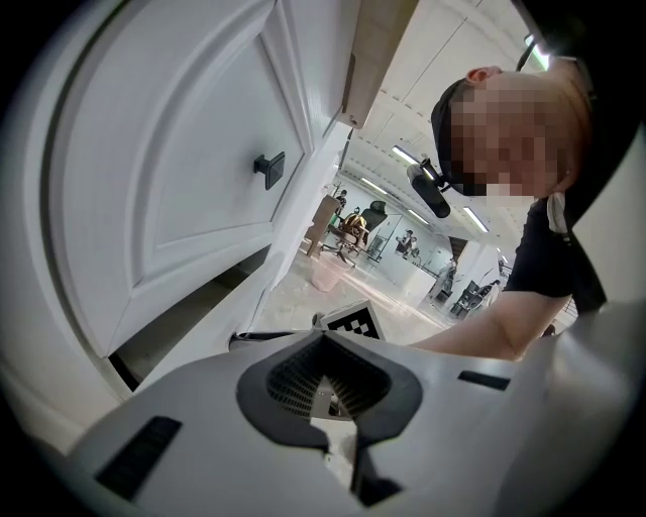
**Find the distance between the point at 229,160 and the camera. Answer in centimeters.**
8.1 cm

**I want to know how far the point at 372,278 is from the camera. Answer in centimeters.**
263.8 cm

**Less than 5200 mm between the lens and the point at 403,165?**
yep

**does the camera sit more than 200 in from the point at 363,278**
nope

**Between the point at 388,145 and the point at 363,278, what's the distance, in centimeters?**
356.2 cm

